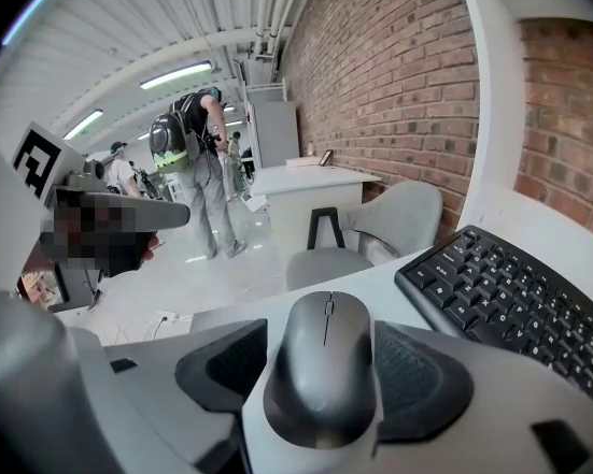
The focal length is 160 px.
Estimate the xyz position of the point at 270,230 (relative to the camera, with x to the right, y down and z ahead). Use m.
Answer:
(-0.332, -0.083, 2.083)

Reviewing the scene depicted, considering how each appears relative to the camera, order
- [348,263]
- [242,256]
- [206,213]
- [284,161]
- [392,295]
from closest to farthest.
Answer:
[392,295] → [348,263] → [206,213] → [242,256] → [284,161]

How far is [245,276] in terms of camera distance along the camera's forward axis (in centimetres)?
134.8

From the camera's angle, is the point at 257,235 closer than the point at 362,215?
No

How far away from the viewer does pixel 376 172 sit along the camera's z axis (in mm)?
753

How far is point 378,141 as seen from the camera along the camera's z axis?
0.673 meters

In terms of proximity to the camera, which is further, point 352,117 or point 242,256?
point 242,256

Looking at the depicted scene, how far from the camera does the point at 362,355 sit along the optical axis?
73mm

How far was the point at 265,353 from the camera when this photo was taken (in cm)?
8.6

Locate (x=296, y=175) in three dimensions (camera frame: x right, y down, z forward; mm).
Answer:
(-4, -361, 926)

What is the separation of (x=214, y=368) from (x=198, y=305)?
136.0 centimetres

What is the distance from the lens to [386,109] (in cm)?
55.1

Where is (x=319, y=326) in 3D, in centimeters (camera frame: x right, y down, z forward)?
(1.2, 5.2, 8.6)

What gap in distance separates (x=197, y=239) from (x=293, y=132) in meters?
1.627

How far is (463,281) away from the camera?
95mm

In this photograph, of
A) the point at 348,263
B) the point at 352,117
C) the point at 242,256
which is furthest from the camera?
the point at 242,256

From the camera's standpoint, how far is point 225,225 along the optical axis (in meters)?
1.477

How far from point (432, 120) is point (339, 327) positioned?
0.689 m

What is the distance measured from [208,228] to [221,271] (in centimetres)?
43.2

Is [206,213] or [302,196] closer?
[302,196]

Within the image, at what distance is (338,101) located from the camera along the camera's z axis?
35.75 inches

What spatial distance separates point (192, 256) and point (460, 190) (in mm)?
2211
